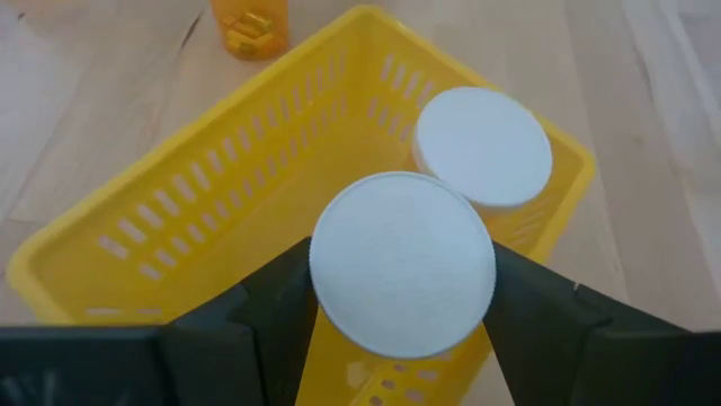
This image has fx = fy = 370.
<question>Splitting the picture with one vertical line so the white cap located at [403, 258] and the bottle located at [251, 20] land on different sides, which side gets the white cap located at [403, 258]: left or right? Answer in JSON.</question>
<answer>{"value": "right"}</answer>
<question>Going straight to the white cap located at [403, 258] from the bottle located at [251, 20], does the wrist move toward the image's right or left side? Answer in JSON.</question>
<answer>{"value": "right"}</answer>
<question>Measuring x from the photo's centre, increasing to the left, is the basket located at [219, 201]'s horizontal error positive or negative? Answer in JSON.</question>
<answer>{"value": "positive"}</answer>
<question>Using top-left origin pixel coordinates, which of the bottle located at [251, 20] or the white cap located at [403, 258] has the maximum vertical coordinate? Answer in JSON.</question>
<answer>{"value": "the white cap"}</answer>
<question>If this photo were flipped upside down, would the bottle located at [251, 20] appear below the white cap located at [403, 258]? Answer in JSON.</question>
<answer>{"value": "yes"}</answer>
